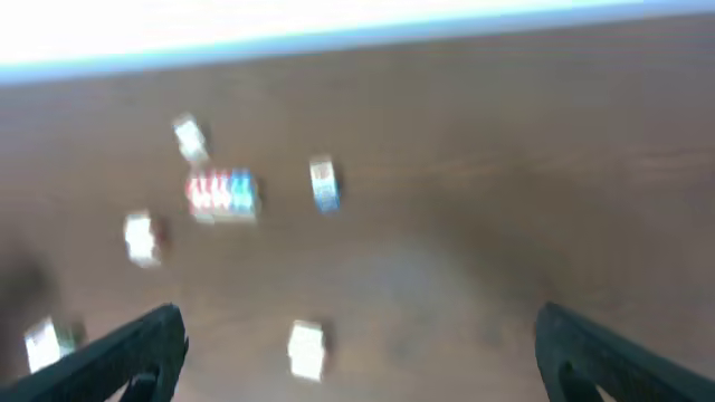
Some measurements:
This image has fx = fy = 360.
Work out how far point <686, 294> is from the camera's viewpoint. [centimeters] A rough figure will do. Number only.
37

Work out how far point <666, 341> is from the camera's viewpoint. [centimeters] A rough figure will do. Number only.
35

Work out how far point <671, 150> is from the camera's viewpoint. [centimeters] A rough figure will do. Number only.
46

